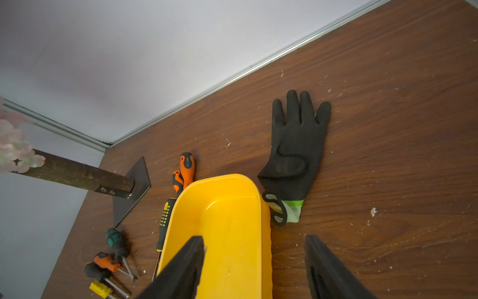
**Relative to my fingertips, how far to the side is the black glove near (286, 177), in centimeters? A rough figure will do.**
right: 6 centimeters

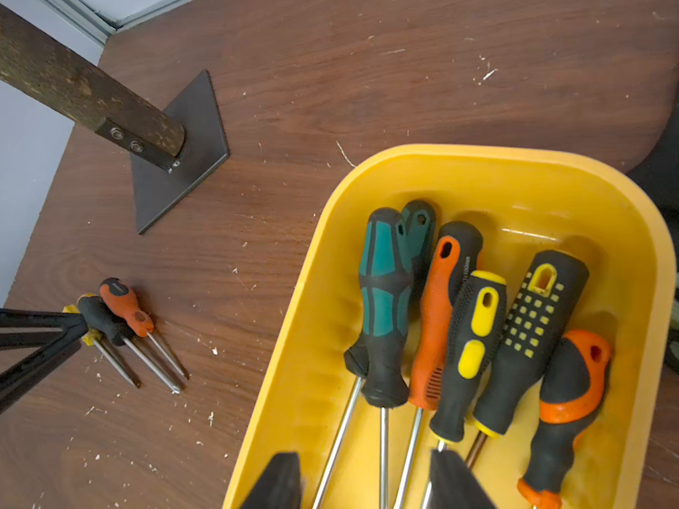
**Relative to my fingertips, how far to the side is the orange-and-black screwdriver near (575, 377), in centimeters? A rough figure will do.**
right: 10 centimeters

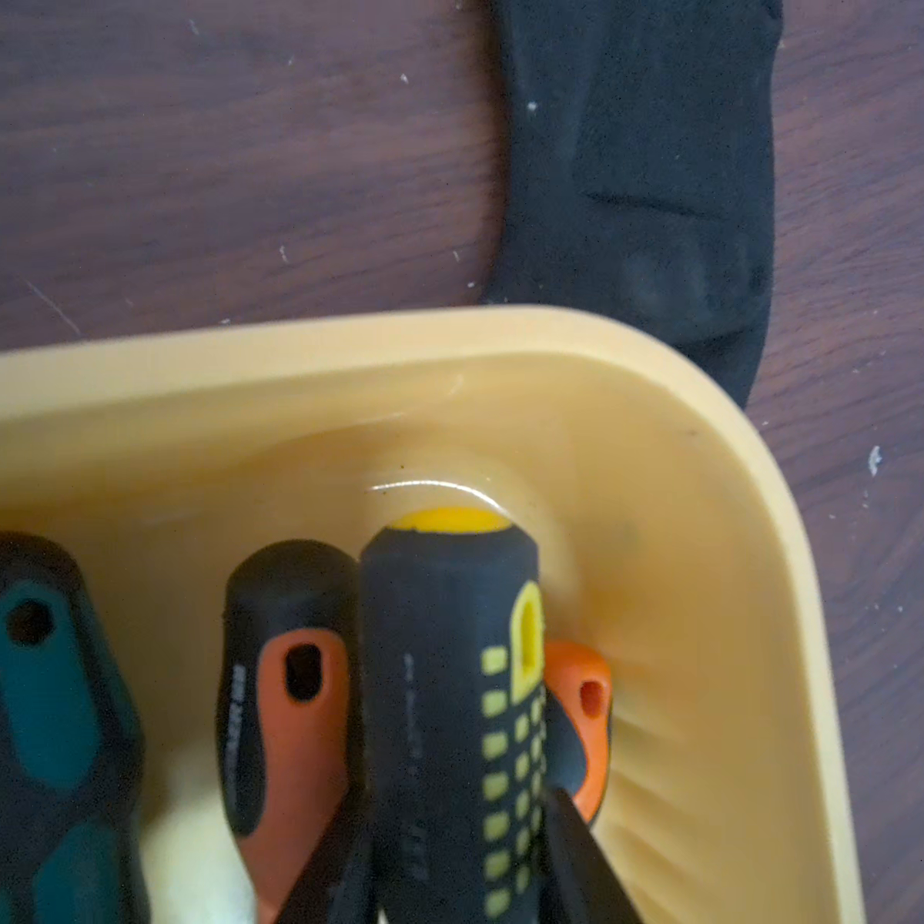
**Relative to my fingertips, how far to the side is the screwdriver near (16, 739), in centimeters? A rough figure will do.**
left: 6 centimeters

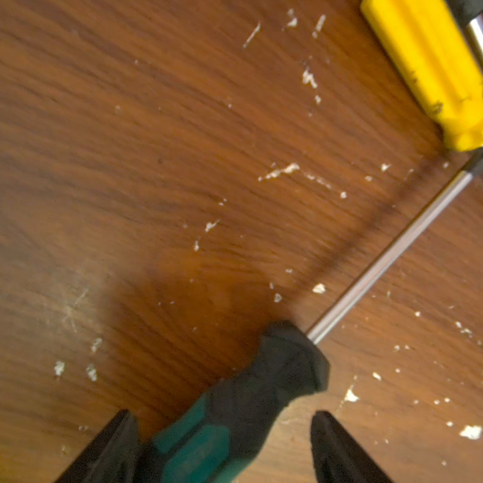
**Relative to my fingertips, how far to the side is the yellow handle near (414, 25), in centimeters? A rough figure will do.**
right: 6 centimeters

